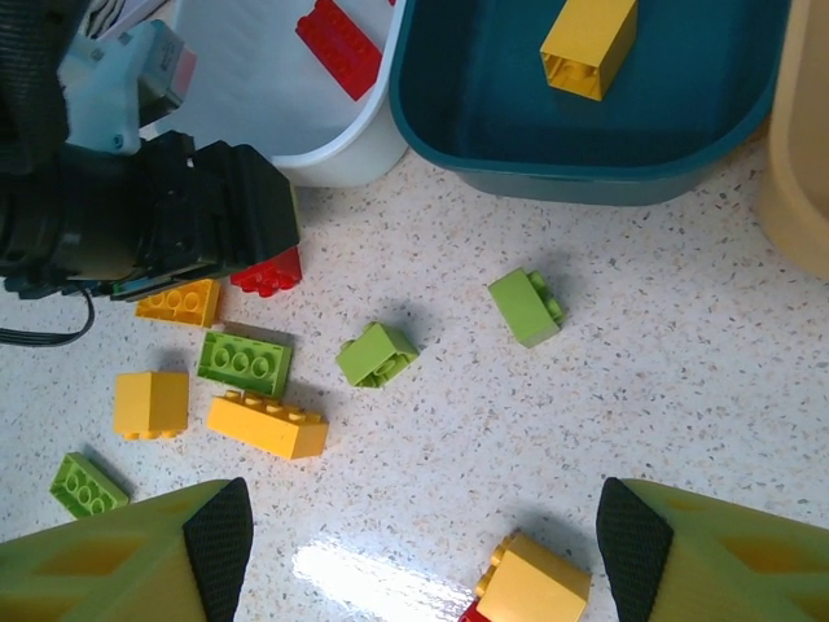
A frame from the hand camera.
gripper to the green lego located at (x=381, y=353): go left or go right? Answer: Compared with the jaws, the green lego located at (x=381, y=353) is off to the left.
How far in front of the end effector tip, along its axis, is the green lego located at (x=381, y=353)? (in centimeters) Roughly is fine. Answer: The forward offset of the green lego located at (x=381, y=353) from the gripper's fingertips along the gripper's axis is 16 centimeters.
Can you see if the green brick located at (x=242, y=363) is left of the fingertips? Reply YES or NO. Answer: YES
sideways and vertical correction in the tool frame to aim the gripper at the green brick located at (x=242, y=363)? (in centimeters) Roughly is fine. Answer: To center the green brick located at (x=242, y=363) on the tool axis, the gripper moves 11 centimeters left and 10 centimeters down.
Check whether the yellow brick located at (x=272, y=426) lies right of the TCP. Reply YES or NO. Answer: NO
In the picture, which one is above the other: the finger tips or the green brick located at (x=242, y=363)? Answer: In the picture, the green brick located at (x=242, y=363) is above the finger tips.
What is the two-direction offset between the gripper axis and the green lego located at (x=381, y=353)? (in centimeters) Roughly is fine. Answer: The sideways and vertical offset from the gripper's axis to the green lego located at (x=381, y=353) is 2 centimeters left and 6 centimeters down.
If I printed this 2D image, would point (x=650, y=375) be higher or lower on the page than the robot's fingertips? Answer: In the 2D image, point (x=650, y=375) appears higher than the robot's fingertips.
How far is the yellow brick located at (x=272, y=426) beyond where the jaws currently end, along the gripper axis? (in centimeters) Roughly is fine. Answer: Only counting the approach direction, the yellow brick located at (x=272, y=426) is forward of the fingertip plane by 16 centimeters.
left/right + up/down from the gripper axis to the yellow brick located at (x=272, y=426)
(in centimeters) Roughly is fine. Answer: In gripper coordinates, pointing the fingers straight at the yellow brick located at (x=272, y=426) calls for a shift of 8 centimeters left and 11 centimeters down.
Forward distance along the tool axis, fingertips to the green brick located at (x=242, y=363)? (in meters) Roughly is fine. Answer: The forward distance from the fingertips along the approach axis to the green brick located at (x=242, y=363) is 0.21 meters.
